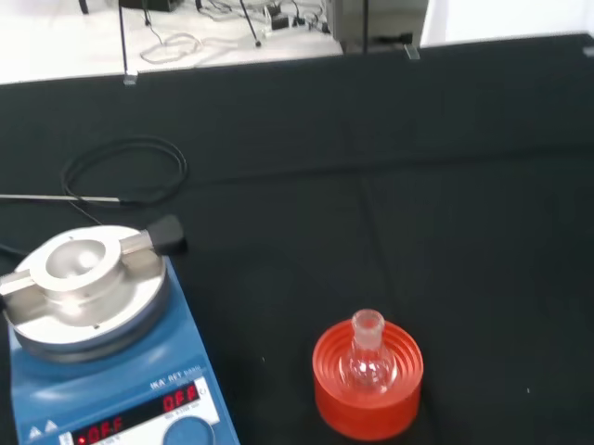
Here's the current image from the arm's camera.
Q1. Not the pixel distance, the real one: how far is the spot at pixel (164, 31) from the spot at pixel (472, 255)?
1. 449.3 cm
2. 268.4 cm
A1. 2

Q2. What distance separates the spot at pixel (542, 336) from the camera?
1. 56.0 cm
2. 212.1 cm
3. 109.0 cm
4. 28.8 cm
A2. 1

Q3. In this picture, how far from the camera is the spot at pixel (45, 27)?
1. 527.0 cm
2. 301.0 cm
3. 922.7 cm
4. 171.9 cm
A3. 2

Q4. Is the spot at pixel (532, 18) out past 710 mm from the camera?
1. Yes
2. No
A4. 1

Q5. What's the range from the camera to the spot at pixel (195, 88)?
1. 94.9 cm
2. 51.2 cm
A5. 1

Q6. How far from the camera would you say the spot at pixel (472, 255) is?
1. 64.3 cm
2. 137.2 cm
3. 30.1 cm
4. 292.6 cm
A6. 1

